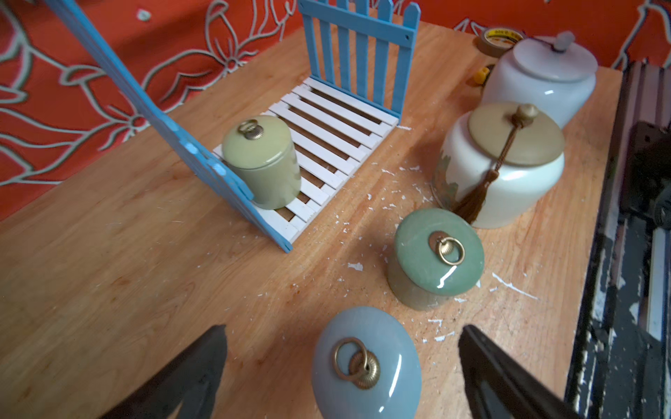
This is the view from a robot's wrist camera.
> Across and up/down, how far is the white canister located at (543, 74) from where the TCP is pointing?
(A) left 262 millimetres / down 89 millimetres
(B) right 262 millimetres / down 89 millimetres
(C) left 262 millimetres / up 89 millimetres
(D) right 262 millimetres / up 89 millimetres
(D) right 262 millimetres / up 89 millimetres
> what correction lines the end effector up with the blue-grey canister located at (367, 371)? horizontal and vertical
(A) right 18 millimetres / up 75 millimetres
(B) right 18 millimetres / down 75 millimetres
(B) right 18 millimetres / down 75 millimetres
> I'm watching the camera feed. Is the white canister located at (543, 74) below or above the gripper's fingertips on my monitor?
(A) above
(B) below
(A) above
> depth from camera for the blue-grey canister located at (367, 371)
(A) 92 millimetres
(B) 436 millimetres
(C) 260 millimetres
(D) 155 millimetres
(D) 155 millimetres
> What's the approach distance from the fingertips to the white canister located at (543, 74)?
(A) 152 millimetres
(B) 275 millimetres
(B) 275 millimetres
